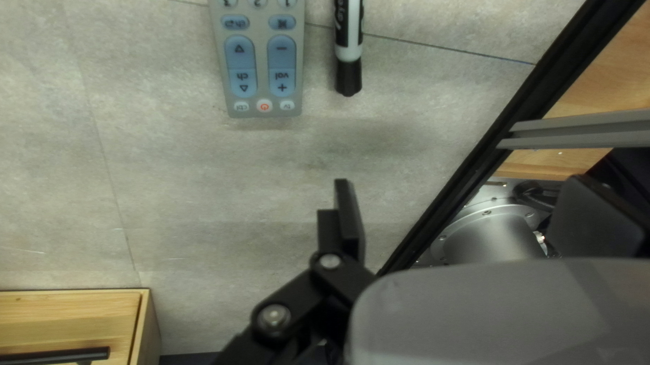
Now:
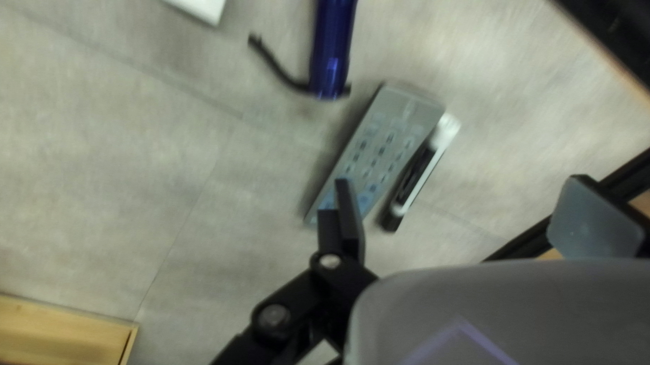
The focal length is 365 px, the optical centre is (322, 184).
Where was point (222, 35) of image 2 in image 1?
out of view
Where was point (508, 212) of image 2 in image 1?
[521, 10]
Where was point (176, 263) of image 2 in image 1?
[135, 214]
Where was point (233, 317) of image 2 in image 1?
[238, 258]
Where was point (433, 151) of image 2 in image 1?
out of view
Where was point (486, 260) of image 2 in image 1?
[511, 99]
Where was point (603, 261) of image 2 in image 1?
on the gripper
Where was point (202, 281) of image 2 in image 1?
[178, 226]
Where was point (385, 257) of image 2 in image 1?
[372, 137]
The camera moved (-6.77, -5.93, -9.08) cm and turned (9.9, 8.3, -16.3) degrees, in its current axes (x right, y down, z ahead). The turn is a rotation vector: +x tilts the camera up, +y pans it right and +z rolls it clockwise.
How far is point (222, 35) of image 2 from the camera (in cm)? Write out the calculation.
In image 1: out of view, so can't triangulate
Estimated depth ≈ 22.8 cm
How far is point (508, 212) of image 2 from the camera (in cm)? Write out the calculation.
In image 1: (521, 10)
Lens distortion: small
With the camera's turn undone = (521, 10) rotated by (-9.9, -8.3, 16.3) degrees = (477, 138)
Disparity in y = 138 − 212 = -74 px
Pixels from centre = 138 − 184 = -46 px
Depth = (focal length × move down − pixels from centre × move ahead) / disparity = (365 × (-5.93) − (-46) × (-9.08)) / (-74) = (-2164.45 − 417.68) / (-74) = -2582.13 / (-74) = 34.9 cm
